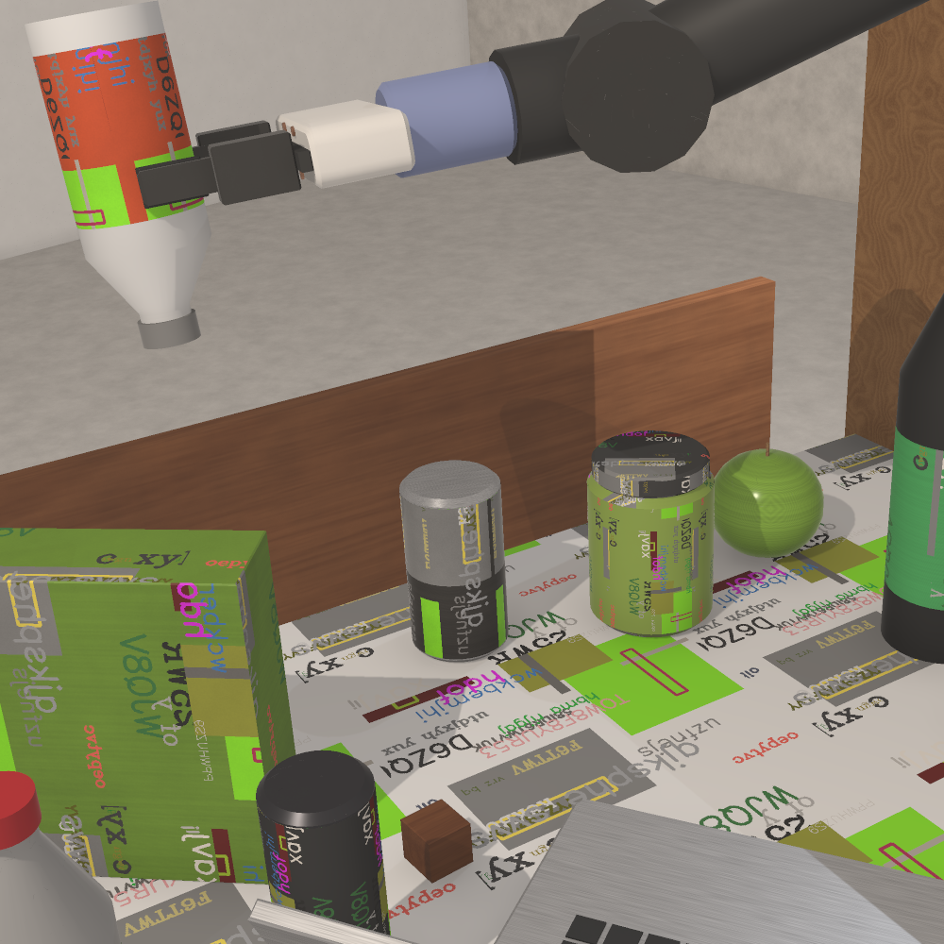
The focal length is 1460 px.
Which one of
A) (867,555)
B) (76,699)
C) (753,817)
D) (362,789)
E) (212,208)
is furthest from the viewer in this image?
(212,208)

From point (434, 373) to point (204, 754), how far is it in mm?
496

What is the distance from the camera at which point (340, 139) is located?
67.9 centimetres

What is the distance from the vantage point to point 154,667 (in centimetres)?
73.2

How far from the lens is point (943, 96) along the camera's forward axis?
108.3cm

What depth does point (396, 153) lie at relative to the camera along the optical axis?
0.687 meters

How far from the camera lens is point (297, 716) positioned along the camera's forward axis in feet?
3.040

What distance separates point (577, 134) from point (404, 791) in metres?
0.386

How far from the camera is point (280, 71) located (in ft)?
15.094

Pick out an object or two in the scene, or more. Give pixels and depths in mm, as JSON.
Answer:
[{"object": "cube", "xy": [436, 840], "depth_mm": 770}, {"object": "can", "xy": [455, 560], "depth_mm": 935}]

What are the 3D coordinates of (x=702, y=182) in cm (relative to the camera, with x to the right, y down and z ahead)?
(70.7, -88.7, 446.6)

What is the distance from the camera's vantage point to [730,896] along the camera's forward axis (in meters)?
0.741

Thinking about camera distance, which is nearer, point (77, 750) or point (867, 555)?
point (77, 750)

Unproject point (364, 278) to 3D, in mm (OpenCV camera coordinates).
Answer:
(-279, -505, 3794)

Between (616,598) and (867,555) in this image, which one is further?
(867,555)

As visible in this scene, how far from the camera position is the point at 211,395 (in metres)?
3.115

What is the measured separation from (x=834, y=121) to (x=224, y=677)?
12.291ft

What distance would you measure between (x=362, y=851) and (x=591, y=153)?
1.194ft
